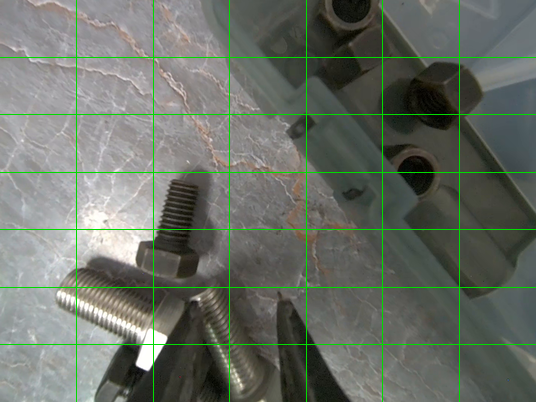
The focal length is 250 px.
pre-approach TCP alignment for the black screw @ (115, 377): 0.047 metres to the left, 0.023 metres down
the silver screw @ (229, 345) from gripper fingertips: 0.013 metres
